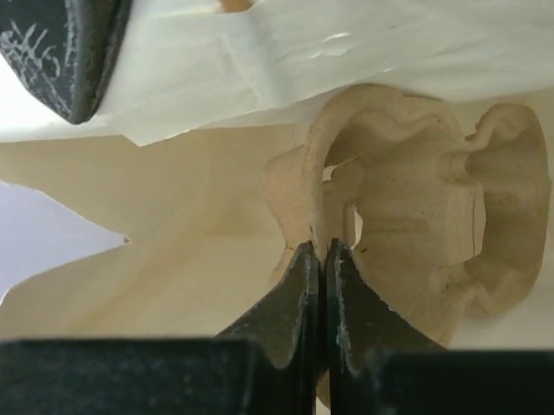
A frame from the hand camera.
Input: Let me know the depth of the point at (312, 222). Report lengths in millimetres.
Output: 134 mm
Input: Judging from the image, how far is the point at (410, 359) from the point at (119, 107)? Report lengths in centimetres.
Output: 9.3 cm
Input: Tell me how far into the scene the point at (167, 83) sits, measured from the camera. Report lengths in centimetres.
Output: 10.4 cm
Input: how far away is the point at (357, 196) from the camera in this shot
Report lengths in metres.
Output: 0.195 m
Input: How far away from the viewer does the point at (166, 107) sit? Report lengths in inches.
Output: 4.4 in
